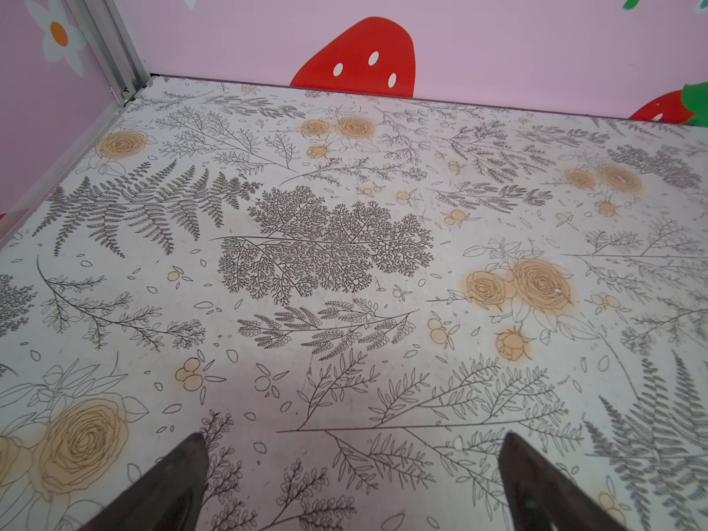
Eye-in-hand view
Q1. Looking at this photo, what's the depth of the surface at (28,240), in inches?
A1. 8 inches

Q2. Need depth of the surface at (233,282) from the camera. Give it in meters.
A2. 0.20 meters

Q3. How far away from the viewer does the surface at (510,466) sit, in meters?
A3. 0.08 meters

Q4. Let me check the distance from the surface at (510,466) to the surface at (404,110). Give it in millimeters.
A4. 326 millimeters

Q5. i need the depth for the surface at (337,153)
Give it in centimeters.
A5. 28 centimeters

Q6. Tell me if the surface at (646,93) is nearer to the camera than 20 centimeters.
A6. No

